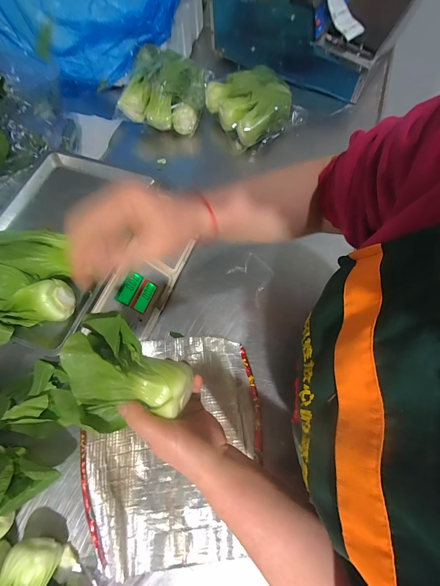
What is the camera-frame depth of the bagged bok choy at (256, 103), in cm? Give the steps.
Opposite edges: (210, 113), (286, 83)
True size parallel to the image plane ~ 19.5 cm
Size in the image = sqrt((286 - 210)**2 + (113 - 83)**2) = 82 px
Focal length ~ 280 px
Distance = focal length * true size / size in the image = 280 * 19.5 / 82 = 66.6 cm
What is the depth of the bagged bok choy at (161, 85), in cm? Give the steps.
Opposite edges: (129, 78), (204, 104)
True size parallel to the image plane ~ 19.3 cm
Size in the image = sqrt((204 - 129)**2 + (104 - 78)**2) = 79 px
Distance = focal length * true size / size in the image = 280 * 19.3 / 79 = 68.4 cm
